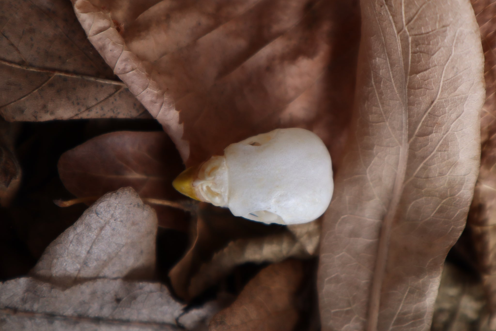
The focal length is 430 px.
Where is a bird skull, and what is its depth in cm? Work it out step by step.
Pixel: (267, 177)
Edge pixels: (173, 183), (331, 174)
Apparent size = √((331 - 173)² + (183 - 174)²) = 158 px
True size ≈ 2.7 cm
Distance = focal length × true size / apparent size = 430 × 2.7 / 158 = 7.3 cm
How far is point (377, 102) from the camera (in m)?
0.076
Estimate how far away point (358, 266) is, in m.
0.082
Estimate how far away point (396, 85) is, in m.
0.074
